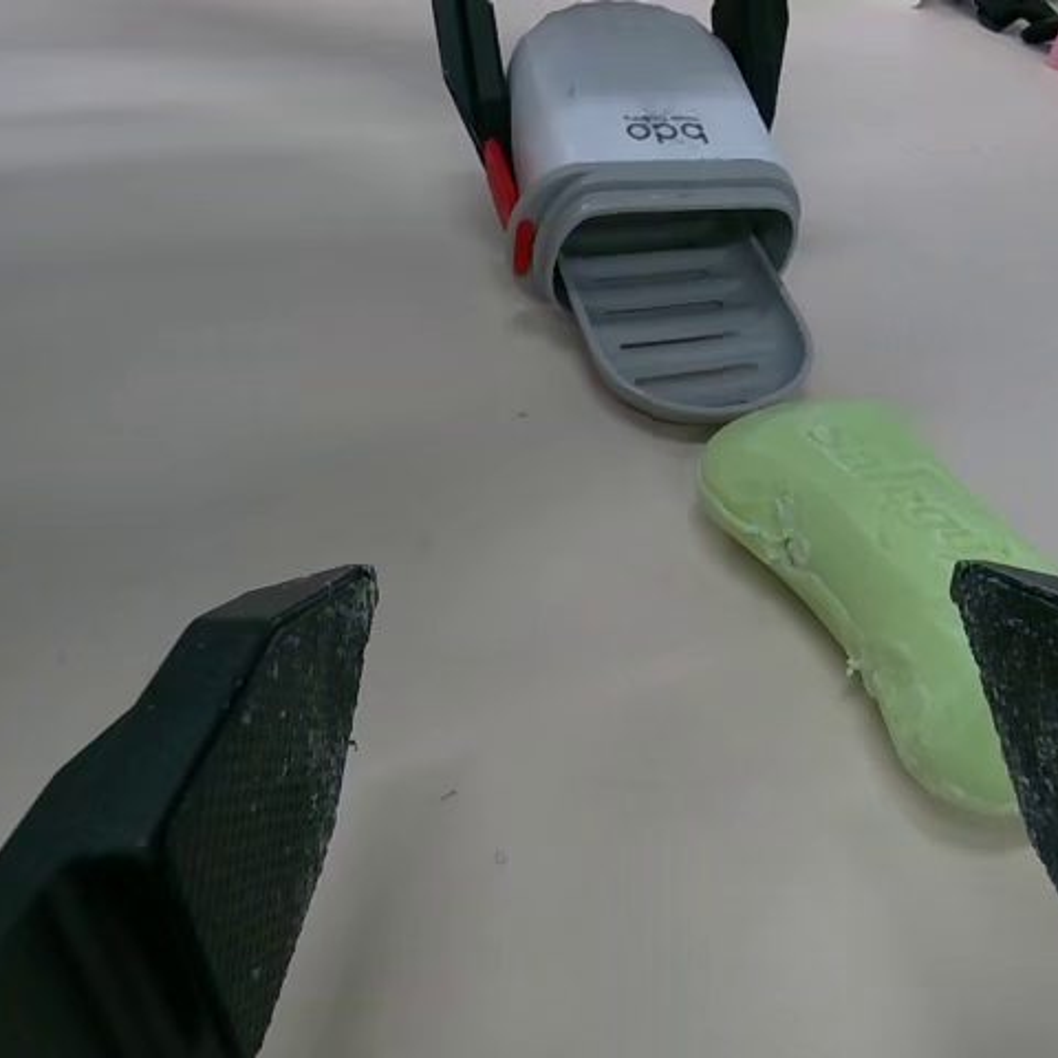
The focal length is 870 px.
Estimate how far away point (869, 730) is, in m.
0.146
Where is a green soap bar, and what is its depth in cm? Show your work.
Pixel: (829, 490)
Endpoints: (840, 643), (998, 520)
Size in the image = √((998 - 840)² + (643 - 520)²) = 200 px
Physical size ≈ 3.6 cm
Depth = focal length · physical size / size in the image = 870 · 3.6 / 200 = 15.7 cm
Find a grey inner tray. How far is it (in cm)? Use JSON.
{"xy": [693, 329], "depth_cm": 21.6}
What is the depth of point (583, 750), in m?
0.137
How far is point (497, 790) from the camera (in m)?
0.130
